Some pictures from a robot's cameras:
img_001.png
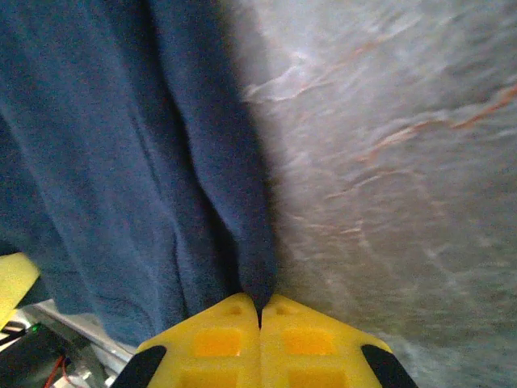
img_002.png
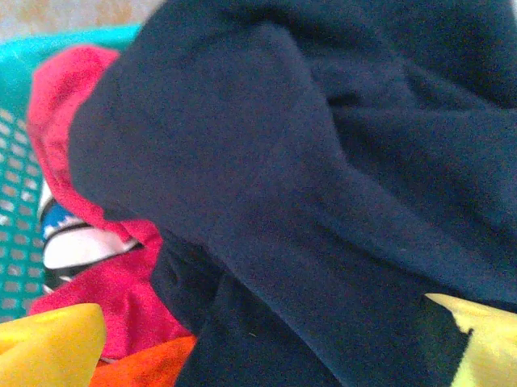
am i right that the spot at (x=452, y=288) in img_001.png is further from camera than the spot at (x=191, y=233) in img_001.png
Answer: no
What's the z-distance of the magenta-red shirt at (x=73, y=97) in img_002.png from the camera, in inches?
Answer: I'd estimate 8.1 inches.
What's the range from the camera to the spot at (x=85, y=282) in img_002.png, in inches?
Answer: Around 7.6 inches.
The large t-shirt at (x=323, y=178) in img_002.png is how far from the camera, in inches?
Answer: Depth: 4.8 inches.
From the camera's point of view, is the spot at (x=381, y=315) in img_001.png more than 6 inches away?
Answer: no
